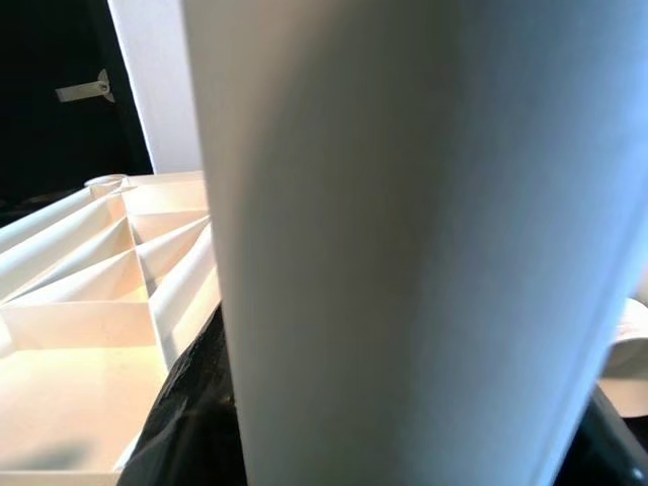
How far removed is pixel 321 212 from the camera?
0.06 m

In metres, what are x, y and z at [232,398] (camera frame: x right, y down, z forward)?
(-0.015, 0.026, 0.066)

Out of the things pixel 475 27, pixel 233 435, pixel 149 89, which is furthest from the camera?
pixel 149 89

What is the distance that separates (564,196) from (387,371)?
3.4 cm

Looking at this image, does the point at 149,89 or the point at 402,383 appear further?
the point at 149,89

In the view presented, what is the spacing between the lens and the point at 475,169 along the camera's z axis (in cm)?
5.1

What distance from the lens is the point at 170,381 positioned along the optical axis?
0.218 ft

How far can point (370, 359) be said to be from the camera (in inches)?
2.43

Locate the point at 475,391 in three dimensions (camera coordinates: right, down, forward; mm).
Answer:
(23, 23, 62)

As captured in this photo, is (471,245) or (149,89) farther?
(149,89)

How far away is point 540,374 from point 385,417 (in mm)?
24

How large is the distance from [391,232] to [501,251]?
1.5cm

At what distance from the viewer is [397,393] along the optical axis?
0.06 m

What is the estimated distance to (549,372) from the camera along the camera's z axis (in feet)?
0.20

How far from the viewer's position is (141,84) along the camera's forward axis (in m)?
0.71

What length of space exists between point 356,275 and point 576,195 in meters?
0.03

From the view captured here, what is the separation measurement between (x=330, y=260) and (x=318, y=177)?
1.2 centimetres

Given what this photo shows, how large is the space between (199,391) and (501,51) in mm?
63

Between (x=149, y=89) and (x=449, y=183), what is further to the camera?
(x=149, y=89)

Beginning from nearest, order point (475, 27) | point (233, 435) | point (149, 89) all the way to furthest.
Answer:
point (475, 27) < point (233, 435) < point (149, 89)

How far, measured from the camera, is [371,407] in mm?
65

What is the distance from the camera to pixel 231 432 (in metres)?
0.07

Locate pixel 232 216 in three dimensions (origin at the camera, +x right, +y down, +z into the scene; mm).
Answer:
(-14, -3, 61)
